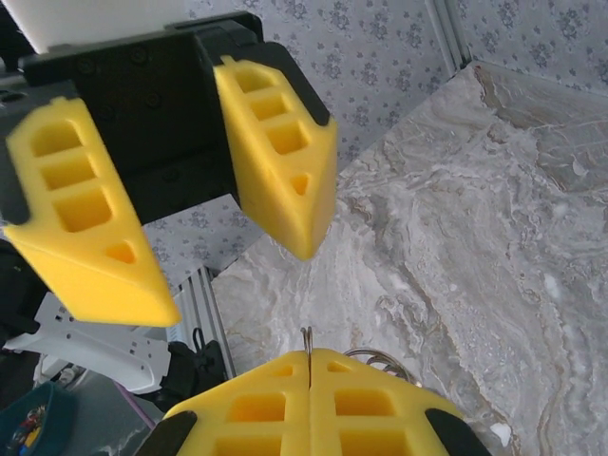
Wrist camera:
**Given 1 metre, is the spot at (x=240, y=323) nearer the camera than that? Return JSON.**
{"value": true}

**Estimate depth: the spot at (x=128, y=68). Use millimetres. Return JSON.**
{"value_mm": 119}

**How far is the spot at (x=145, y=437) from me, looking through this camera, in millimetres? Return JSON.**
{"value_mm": 649}

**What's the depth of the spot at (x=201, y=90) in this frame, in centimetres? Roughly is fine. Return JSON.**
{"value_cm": 14}

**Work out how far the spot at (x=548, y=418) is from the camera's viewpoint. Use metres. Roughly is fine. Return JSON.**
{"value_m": 0.38}

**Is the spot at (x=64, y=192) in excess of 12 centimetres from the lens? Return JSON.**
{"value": false}

